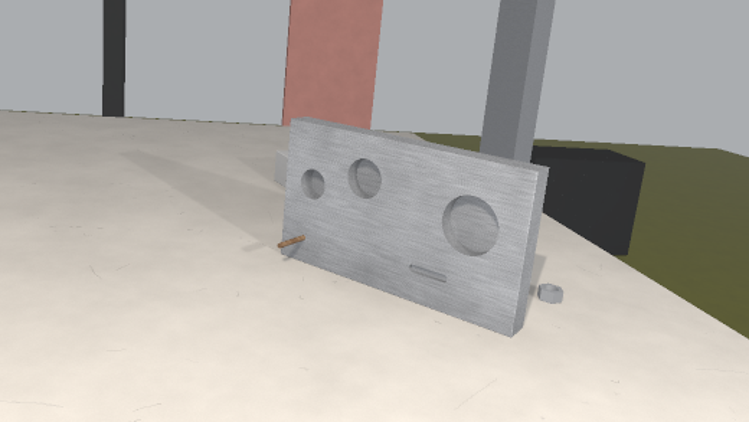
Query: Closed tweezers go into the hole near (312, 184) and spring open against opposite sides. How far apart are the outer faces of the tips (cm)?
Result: 2.3
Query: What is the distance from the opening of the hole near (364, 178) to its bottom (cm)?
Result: 1.1
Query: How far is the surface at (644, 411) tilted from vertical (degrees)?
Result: 90
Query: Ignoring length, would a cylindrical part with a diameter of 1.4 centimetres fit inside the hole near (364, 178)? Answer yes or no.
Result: yes
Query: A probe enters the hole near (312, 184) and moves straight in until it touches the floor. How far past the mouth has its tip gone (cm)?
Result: 1.3
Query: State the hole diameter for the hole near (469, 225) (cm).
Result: 4.0
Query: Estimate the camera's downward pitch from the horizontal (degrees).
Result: 16
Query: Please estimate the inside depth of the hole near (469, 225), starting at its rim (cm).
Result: 1.2
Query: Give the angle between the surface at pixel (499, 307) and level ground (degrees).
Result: 90
